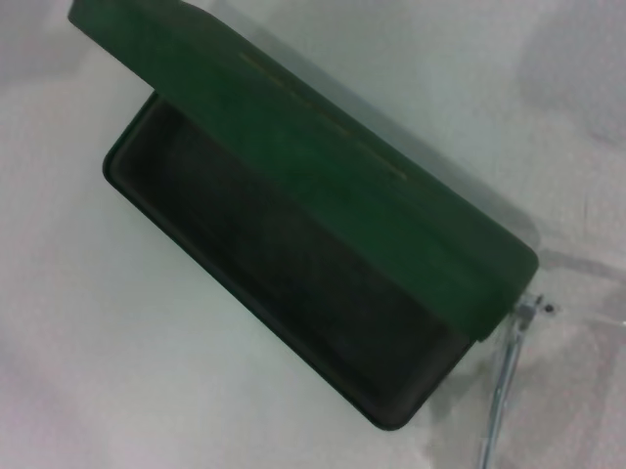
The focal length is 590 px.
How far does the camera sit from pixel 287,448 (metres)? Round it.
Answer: I'd say 0.23 m.
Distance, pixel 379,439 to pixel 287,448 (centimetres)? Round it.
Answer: 4 cm or so.
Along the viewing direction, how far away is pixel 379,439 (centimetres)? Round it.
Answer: Around 22 cm.
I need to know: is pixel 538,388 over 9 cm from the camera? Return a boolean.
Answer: True
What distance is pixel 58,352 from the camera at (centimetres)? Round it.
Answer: The camera is 26 cm from pixel 58,352.
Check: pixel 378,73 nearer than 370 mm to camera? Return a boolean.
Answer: True
